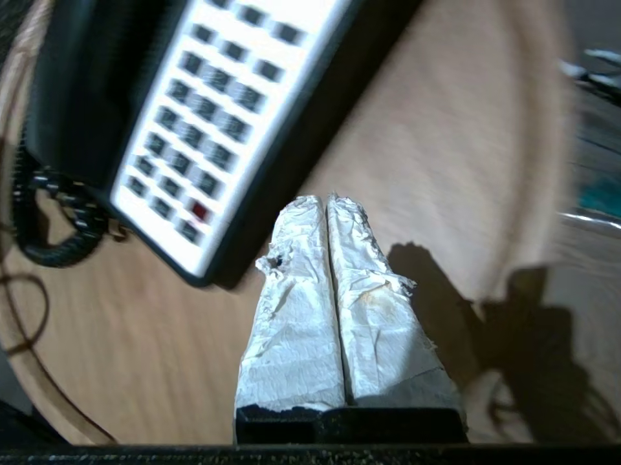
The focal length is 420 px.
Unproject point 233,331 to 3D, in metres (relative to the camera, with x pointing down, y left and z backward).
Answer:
(0.055, 0.043, -0.228)

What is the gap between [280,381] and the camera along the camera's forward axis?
0.234ft

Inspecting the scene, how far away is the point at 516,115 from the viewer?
17.5cm

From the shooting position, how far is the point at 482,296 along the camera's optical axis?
0.598 feet

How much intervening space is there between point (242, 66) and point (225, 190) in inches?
2.24

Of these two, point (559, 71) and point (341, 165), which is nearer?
point (559, 71)

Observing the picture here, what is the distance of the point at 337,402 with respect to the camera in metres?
0.068

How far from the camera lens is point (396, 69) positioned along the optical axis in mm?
198

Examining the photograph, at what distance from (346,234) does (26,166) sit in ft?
0.979

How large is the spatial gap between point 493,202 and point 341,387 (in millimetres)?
139

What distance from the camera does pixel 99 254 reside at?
0.895ft

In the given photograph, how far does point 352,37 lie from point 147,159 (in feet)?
0.394

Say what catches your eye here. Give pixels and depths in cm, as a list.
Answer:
- black phone handset (86, 97): 20.1 cm
- dark grey keys (195, 134): 20.1 cm

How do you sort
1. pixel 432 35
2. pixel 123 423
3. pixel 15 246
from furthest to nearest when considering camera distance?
pixel 15 246 > pixel 123 423 > pixel 432 35

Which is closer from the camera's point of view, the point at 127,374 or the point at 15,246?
the point at 127,374

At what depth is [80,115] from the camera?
0.205 metres

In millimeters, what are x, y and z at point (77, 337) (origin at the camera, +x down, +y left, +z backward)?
(73, 161, -276)

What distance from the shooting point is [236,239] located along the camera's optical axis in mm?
199
